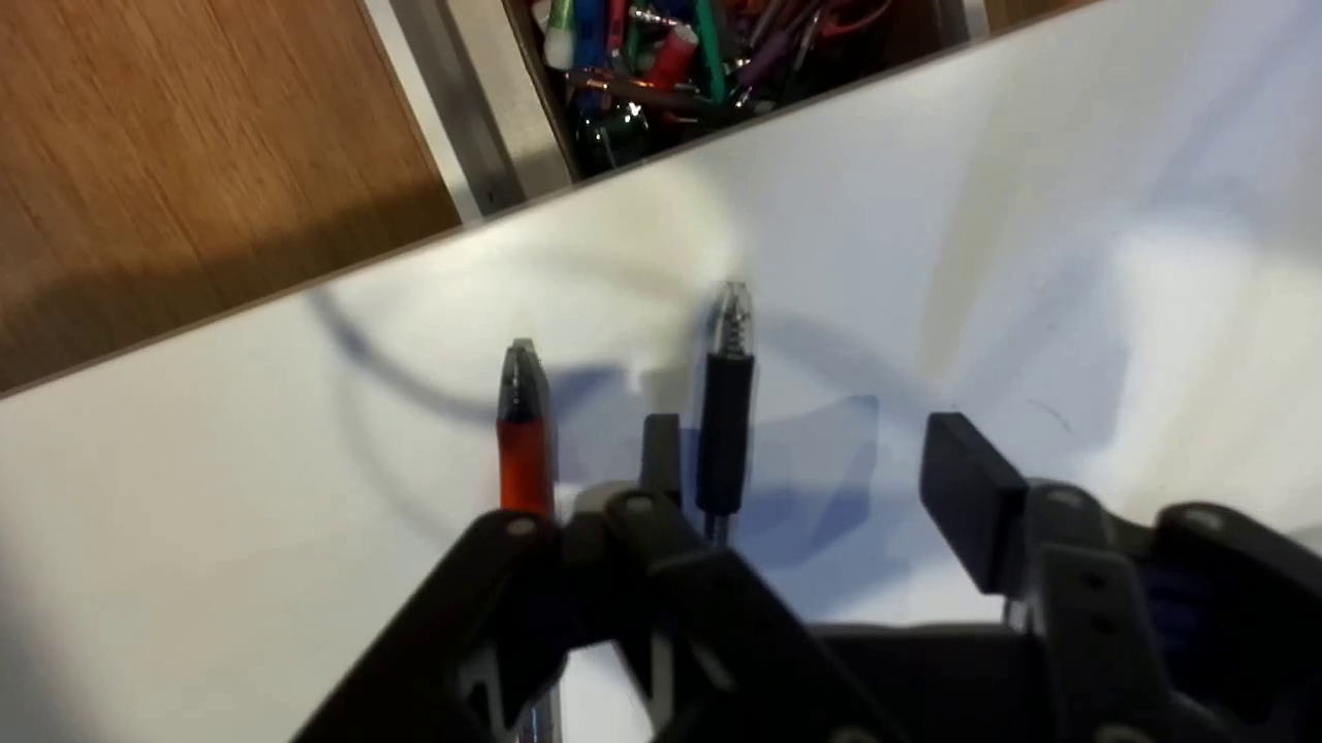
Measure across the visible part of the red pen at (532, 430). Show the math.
Real span ≈ 1.2 cm
Opposite edges: (497, 432), (552, 429)
Span in the image = √((552 − 497)² + (432 − 429)²) = 55 px
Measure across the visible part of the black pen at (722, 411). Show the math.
Real span ≈ 1.1 cm
Opposite edges: (701, 409), (751, 414)
Span in the image = √((751 − 701)² + (414 − 409)²) = 50 px
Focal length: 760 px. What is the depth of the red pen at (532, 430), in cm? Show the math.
Depth = focal length × real span ÷ span in the image = 760 × 1.2 ÷ 55 = 16.6 cm
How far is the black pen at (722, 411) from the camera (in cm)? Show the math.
Depth = focal length × real span ÷ span in the image = 760 × 1.1 ÷ 50 = 16.7 cm
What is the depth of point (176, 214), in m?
0.825
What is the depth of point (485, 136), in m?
0.503
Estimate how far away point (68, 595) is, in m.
0.176
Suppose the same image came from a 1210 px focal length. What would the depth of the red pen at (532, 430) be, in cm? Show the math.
Depth = focal length × real span ÷ span in the image = 1210 × 1.2 ÷ 55 = 26.4 cm
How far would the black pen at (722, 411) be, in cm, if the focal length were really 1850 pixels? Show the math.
Depth = focal length × real span ÷ span in the image = 1850 × 1.1 ÷ 50 = 40.7 cm
